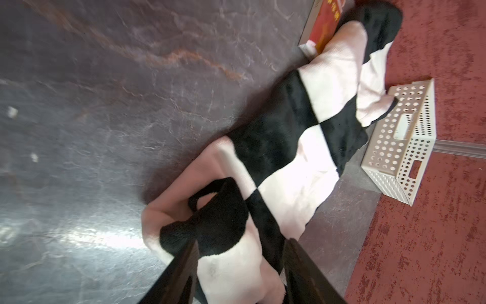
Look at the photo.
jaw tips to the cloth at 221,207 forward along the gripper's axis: 4.7 centimeters
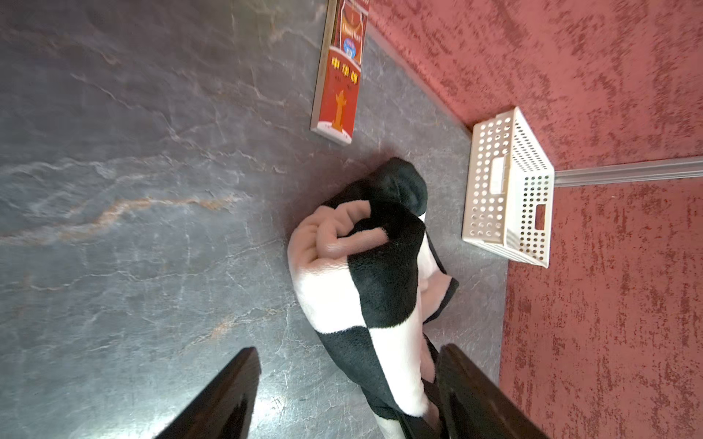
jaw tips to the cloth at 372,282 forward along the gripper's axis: 8.0 centimeters
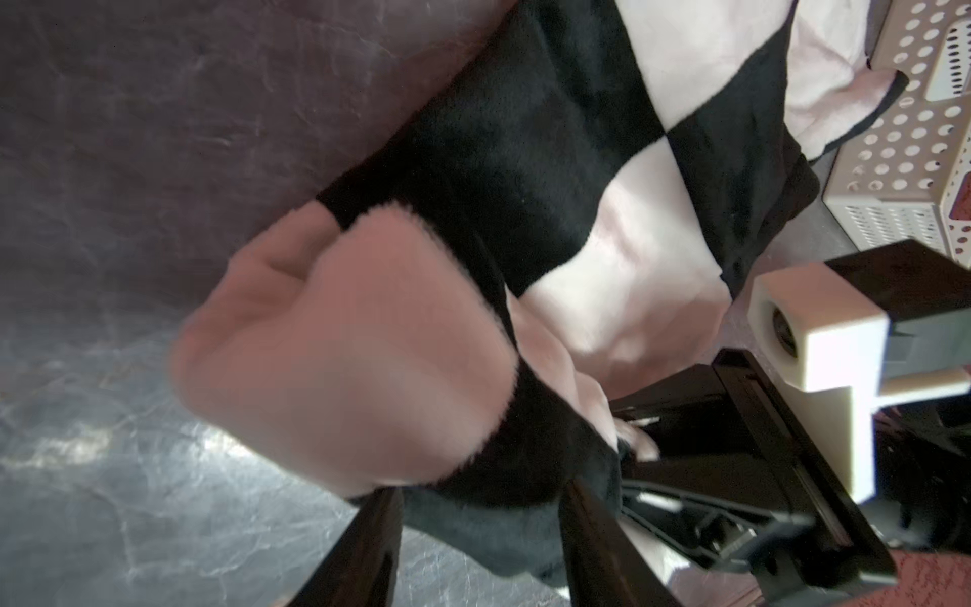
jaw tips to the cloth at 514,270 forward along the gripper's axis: 8.6 centimeters
